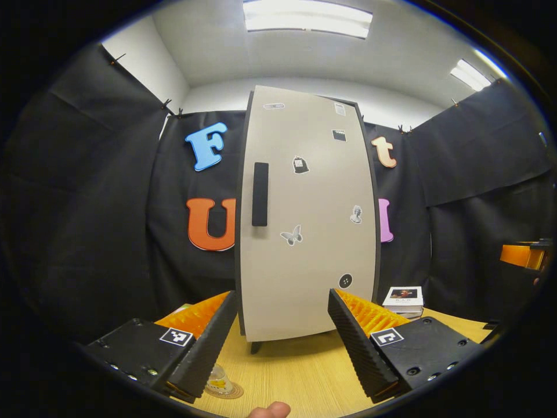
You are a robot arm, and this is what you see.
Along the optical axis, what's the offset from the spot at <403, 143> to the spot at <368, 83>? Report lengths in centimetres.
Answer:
41.5 centimetres.
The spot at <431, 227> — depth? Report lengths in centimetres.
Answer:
85.7 centimetres.
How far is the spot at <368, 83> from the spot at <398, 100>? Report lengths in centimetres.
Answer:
39.6 centimetres.
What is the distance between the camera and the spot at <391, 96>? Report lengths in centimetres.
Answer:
140.3 centimetres.
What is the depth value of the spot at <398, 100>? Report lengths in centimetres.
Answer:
139.8 centimetres.
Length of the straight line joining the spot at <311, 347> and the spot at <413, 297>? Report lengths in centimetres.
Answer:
42.6 centimetres.
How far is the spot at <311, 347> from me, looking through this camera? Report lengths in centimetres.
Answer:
46.9 centimetres.
